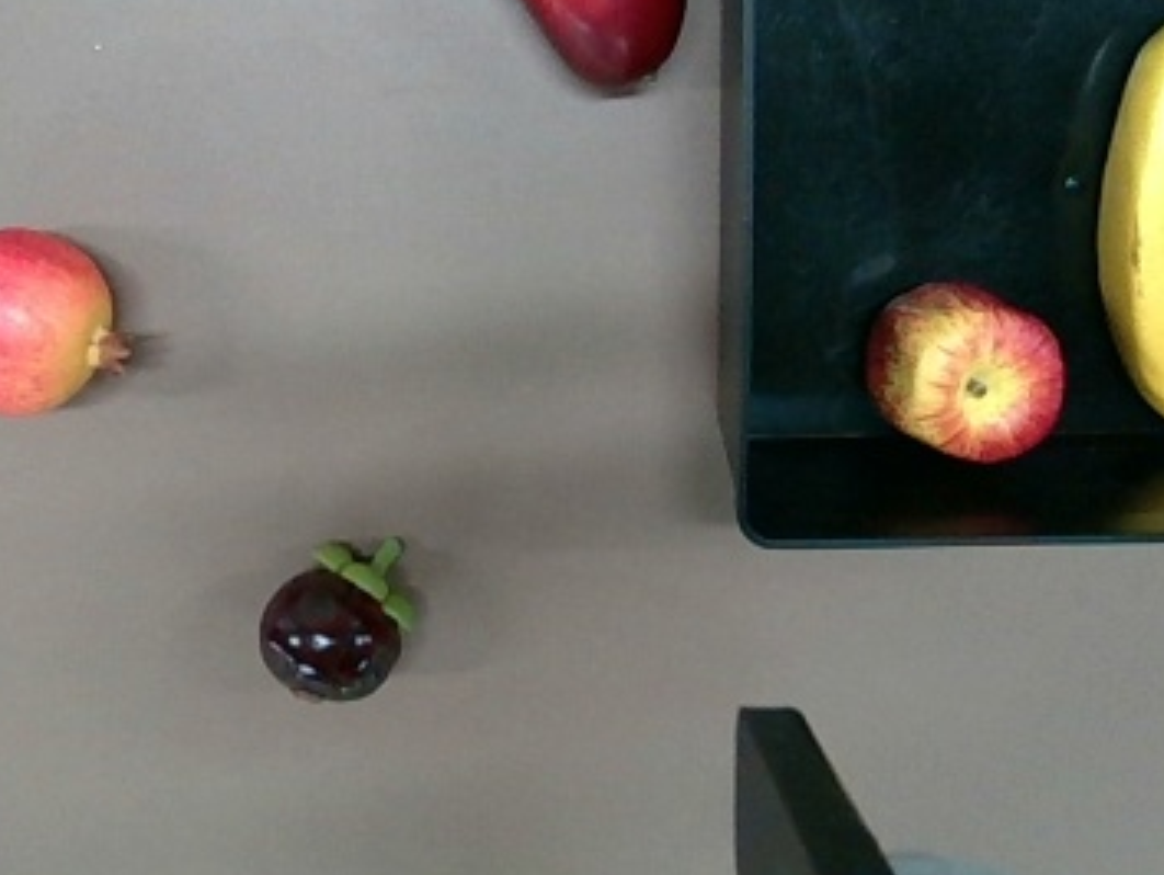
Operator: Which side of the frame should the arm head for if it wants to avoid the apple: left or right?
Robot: left
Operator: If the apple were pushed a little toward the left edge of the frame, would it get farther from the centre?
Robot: no
